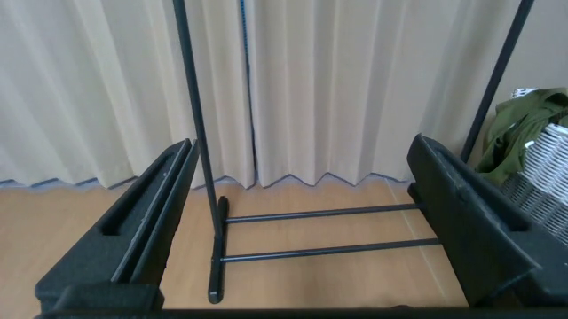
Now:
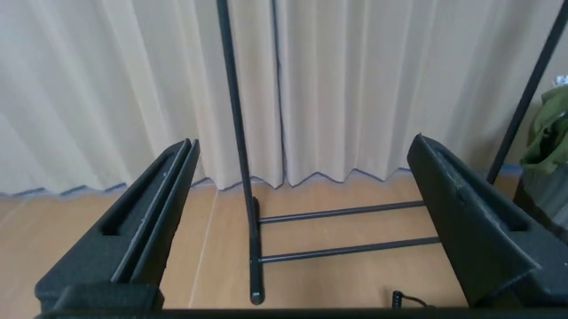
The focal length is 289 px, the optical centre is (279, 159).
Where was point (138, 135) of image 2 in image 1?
[110, 130]
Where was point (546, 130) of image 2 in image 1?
[498, 140]
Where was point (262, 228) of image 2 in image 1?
[228, 227]
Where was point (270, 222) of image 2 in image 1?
[237, 222]
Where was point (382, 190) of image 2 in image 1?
[353, 194]
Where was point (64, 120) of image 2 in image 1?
[33, 113]
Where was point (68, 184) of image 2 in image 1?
[39, 178]
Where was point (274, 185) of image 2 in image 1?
[245, 186]
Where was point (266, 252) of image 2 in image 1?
[230, 251]
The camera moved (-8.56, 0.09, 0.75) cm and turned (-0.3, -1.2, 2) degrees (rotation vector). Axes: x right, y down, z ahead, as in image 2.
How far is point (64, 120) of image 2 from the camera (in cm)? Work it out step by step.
In image 1: (33, 113)
Lens distortion: small
Without the rotation = (33, 113) rotated by (0.3, 1.2, -2) degrees = (42, 121)
Disparity in x = 42 − 64 = -22 px
Pixels from centre = 42 − 279 = -237 px
Depth = (focal length × move right − pixels from centre × move ahead) / disparity = (289 × (-8.56) − (-237) × 0.75) / (-22) = (-2473.84 − (-177.75)) / (-22) = -2296.09 / (-22) = 104.4 cm
